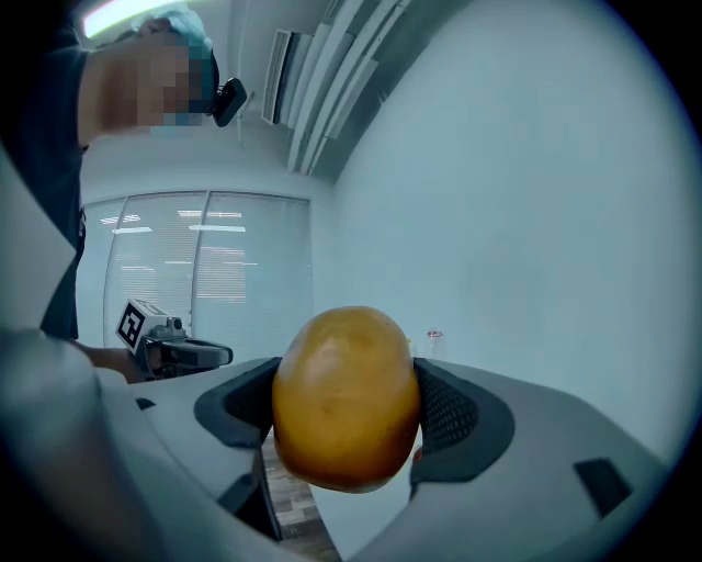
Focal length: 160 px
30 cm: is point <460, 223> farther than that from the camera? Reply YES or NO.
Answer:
YES.
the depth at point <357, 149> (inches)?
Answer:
57.1
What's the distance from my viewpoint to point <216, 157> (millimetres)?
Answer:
1417
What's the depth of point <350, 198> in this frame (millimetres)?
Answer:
1528
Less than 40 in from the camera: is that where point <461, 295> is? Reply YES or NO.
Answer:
YES.
